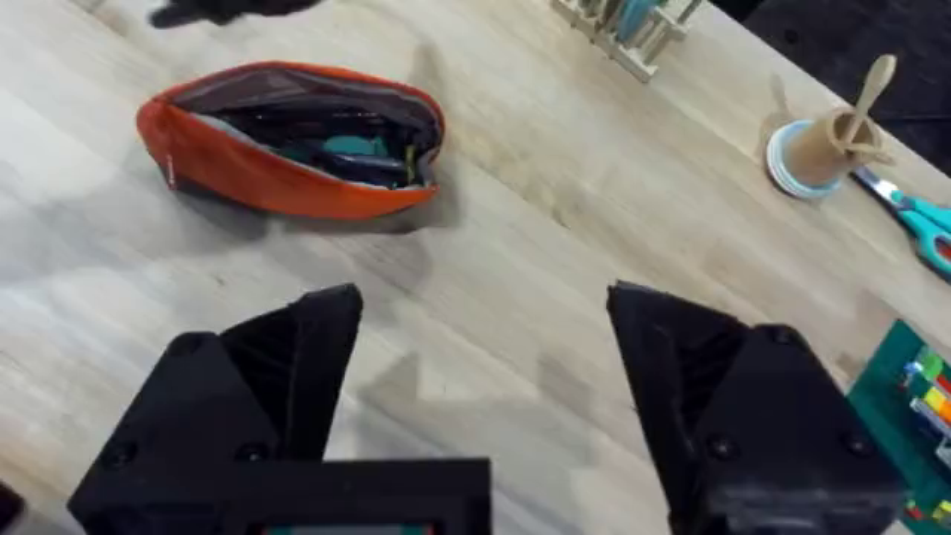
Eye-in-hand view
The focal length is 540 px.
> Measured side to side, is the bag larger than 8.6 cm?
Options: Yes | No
Yes
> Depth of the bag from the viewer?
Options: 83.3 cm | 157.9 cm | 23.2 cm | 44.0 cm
44.0 cm
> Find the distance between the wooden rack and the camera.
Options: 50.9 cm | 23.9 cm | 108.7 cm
50.9 cm
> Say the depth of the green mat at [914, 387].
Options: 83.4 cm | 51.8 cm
51.8 cm
